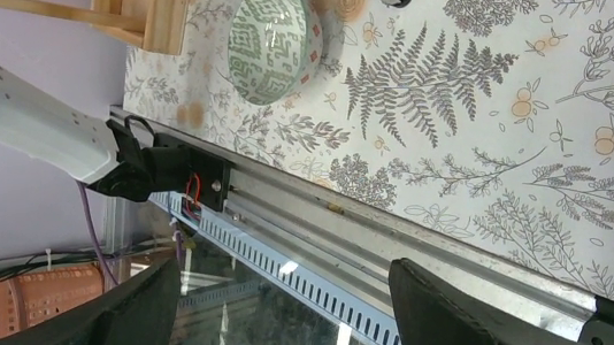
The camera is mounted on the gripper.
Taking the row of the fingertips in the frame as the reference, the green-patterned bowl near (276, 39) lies above it.
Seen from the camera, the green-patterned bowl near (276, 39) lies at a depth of 481mm.
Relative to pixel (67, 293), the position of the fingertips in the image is higher.
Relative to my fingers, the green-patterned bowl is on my left.
